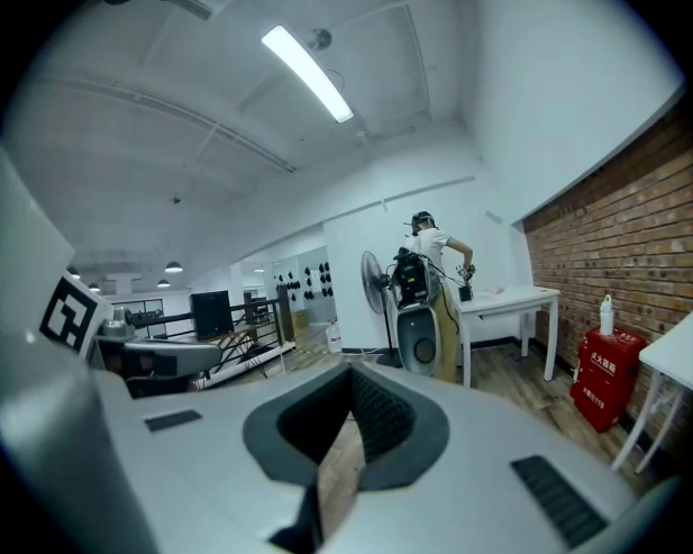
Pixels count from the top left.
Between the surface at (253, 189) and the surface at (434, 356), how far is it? 430 centimetres
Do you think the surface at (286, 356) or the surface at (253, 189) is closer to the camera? the surface at (286, 356)
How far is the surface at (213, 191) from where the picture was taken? 290 centimetres
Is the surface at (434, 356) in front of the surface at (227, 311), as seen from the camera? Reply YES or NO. YES
